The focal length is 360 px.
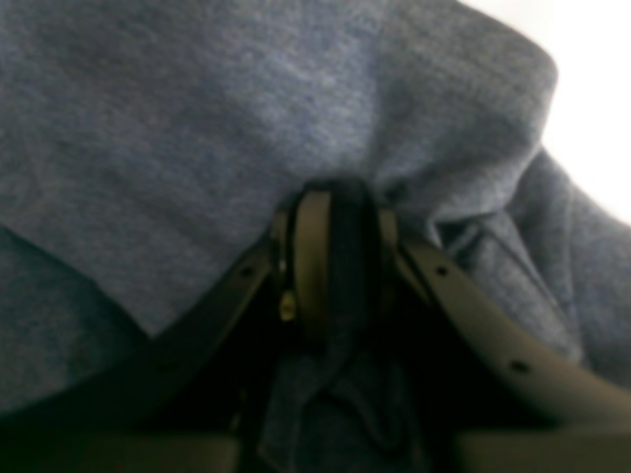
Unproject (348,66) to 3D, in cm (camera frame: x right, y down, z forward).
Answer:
(0.9, -4.5, 9.4)

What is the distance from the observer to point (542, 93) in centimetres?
9.0

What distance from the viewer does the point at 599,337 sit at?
0.10 metres

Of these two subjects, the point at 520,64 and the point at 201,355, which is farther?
the point at 520,64

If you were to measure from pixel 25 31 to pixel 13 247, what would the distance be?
64mm

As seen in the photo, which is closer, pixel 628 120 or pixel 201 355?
pixel 201 355

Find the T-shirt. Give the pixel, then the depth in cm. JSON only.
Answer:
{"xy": [121, 132], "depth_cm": 10.6}

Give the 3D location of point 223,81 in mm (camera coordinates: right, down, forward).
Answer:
(-24, -41, 97)

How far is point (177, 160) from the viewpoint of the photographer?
106 millimetres

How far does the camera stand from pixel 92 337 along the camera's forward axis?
117mm

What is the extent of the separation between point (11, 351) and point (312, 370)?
9.4cm

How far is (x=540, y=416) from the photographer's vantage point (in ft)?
0.14

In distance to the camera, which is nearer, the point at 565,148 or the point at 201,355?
the point at 201,355

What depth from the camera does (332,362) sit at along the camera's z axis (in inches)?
3.93

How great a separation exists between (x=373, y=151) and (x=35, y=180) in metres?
0.10

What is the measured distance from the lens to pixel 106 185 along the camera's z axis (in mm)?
111

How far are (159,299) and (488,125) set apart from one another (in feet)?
0.35

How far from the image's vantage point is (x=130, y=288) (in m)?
0.11
